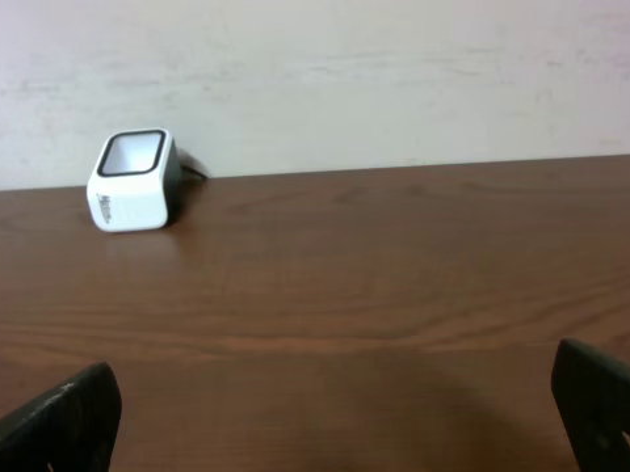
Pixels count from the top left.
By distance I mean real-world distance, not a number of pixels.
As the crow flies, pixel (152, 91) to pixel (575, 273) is 0.531 meters.
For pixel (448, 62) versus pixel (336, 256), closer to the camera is pixel (336, 256).
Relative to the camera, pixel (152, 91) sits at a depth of 0.557 meters.
